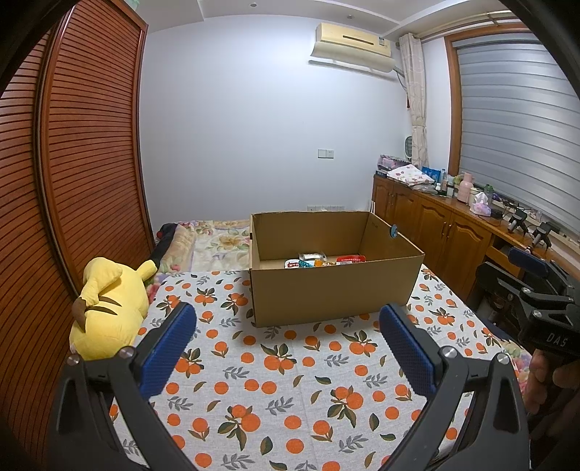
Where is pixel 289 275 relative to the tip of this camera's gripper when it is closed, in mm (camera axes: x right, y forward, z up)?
(2, 182, -15)

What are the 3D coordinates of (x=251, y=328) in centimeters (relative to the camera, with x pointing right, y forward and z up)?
(-6.3, 35.7, -15.0)

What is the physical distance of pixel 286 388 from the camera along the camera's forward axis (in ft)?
0.834

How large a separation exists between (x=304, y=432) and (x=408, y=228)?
1.961 metres

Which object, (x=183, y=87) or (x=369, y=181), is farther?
(x=369, y=181)

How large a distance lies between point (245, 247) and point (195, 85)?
166.4 cm

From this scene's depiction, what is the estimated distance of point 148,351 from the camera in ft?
0.216

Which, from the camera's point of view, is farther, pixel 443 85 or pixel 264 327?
pixel 443 85

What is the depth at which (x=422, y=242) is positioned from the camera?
162.5cm

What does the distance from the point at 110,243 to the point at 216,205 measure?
1454mm

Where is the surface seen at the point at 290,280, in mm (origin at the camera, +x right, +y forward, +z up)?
(3, 317, -58)

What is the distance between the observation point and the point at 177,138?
1.777 meters

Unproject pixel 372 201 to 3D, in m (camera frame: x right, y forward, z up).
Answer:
(0.955, 2.384, 0.439)

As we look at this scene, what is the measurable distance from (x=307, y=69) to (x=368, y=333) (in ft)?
7.450

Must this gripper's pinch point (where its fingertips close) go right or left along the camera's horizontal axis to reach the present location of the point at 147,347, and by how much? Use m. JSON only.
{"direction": "left", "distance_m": 0.056}

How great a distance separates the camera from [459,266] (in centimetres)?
121.0

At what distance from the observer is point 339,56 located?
1557mm

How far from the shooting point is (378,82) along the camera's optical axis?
1.819 meters

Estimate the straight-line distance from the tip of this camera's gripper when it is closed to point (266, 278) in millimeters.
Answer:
182

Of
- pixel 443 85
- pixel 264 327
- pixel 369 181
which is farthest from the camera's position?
pixel 369 181

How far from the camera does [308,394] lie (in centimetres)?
24.6

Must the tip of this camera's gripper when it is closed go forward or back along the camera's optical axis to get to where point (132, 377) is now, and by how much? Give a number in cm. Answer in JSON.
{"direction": "back", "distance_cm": 8.0}

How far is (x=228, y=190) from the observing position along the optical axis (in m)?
2.112

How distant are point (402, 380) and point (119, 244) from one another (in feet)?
3.715

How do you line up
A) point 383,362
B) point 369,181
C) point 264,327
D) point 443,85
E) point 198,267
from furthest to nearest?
point 369,181
point 443,85
point 198,267
point 264,327
point 383,362

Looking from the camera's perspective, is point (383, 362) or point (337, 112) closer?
point (383, 362)

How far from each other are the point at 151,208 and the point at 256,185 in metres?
1.155
